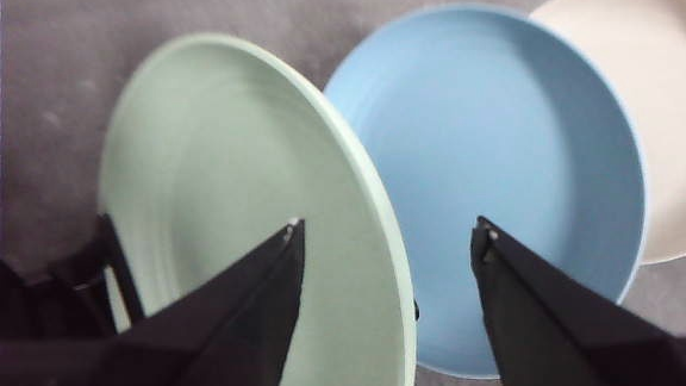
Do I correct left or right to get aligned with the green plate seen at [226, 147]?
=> left
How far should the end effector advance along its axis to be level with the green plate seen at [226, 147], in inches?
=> roughly 4.5 in
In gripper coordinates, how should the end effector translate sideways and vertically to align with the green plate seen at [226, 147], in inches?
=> left by 3.0 in; down by 1.0 in
